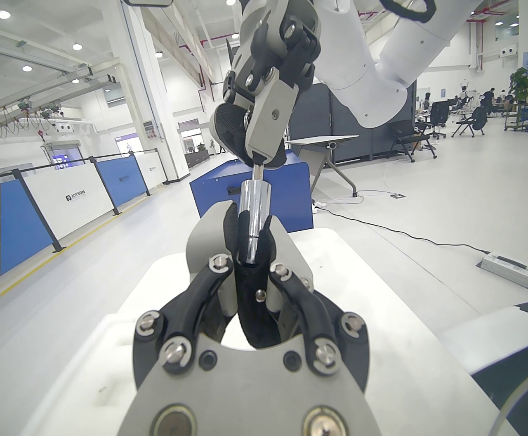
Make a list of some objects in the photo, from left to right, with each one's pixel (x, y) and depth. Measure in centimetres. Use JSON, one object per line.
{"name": "white barrier panel", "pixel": [68, 199], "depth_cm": 300.5}
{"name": "blue barrier panel", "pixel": [122, 177], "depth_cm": 432.7}
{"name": "white barrier panel", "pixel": [151, 169], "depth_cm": 561.3}
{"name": "blue box", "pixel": [291, 201], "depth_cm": 66.6}
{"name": "white folding table", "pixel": [316, 151], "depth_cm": 246.0}
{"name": "dark gray partition", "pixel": [317, 112], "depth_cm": 402.6}
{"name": "black office chair", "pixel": [404, 132], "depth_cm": 390.9}
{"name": "white folding table", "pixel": [416, 386], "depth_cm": 22.0}
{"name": "black office chair", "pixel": [439, 112], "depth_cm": 484.6}

